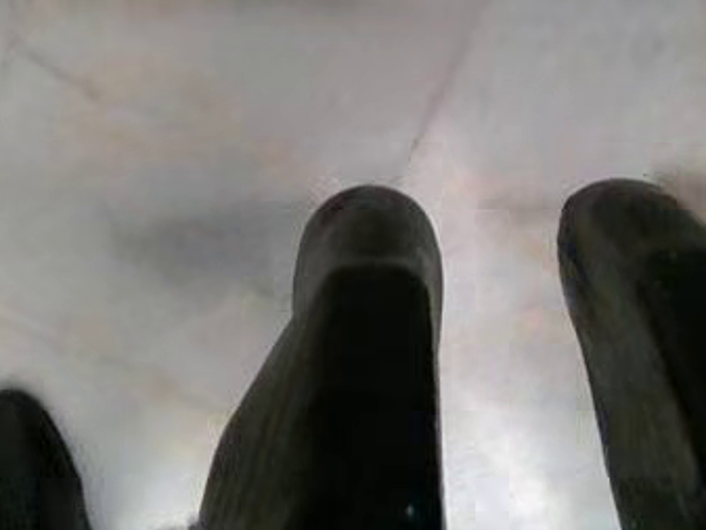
### Can you tell how far the point at x=405, y=17 is from the camera? No need to be exact. Say it as you would aloud.
sixty-four centimetres

### What's the distance to the point at x=629, y=168 from the camera position? No need to be exact. Say it as you would aloud.
sixty-five centimetres

### Give the 3D distance separating the point at x=405, y=68 and the point at x=405, y=17. No need to be exact. Say it as you would aloud.
four centimetres

### Quick one: depth of the point at x=321, y=101? No need to be exact. Say it as you would aloud.
sixty-five centimetres

